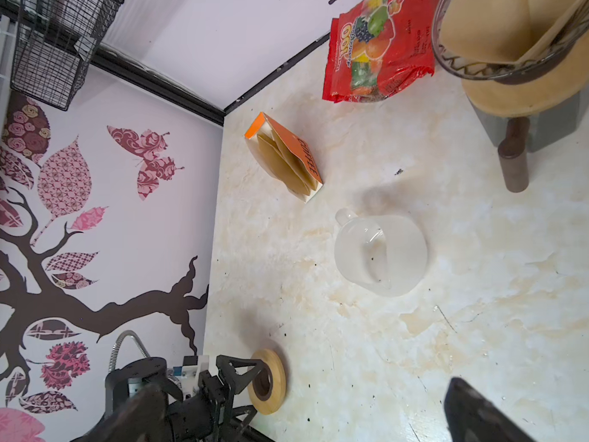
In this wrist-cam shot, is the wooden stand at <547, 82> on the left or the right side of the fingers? Compared with the jaws, the wooden stand at <547, 82> is off to the right.
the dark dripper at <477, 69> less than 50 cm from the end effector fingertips Yes
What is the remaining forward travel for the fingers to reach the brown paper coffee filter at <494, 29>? The axial distance from the jaws to the brown paper coffee filter at <494, 29> is 0.20 m.
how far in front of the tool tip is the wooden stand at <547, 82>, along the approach The axial distance from the jaws to the wooden stand at <547, 82> is 0.18 m.
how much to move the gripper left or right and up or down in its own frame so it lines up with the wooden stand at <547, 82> Aligning the claw with the wooden stand at <547, 82> in the gripper frame takes 0.19 m to the right and 0.08 m up.
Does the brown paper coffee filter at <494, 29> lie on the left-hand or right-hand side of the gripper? For alignment with the brown paper coffee filter at <494, 29>, the direction of travel is right.
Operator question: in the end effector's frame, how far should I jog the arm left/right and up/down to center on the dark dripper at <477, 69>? The in-plane displacement from the gripper axis to the dark dripper at <477, 69> amounts to 0.13 m to the right and 0.09 m up.
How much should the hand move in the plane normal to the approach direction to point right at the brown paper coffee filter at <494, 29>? Aligning the claw with the brown paper coffee filter at <494, 29> in the end effector's frame takes 0.15 m to the right and 0.12 m up.
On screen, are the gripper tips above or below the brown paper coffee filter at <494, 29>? The gripper tips appear below the brown paper coffee filter at <494, 29> in the image.
